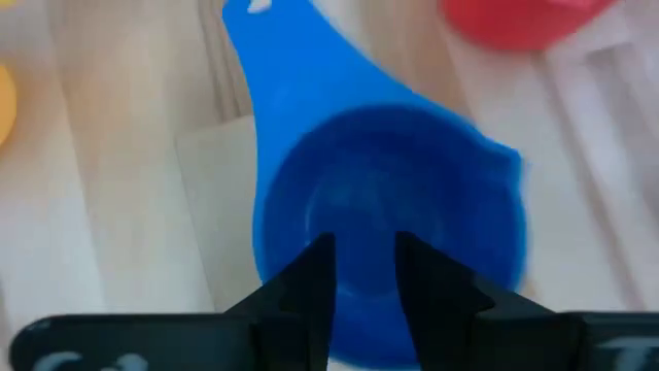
The red cup at (509,25) lands on which side, left or right, if the image is flipped side-to-side? Answer: Left.
Suppose a pointer is wrongly resting on the dark blue measuring cup at (381,166) instead of the red cup at (509,25). To fix it, should it slide right or left in the picture? Answer: Right.
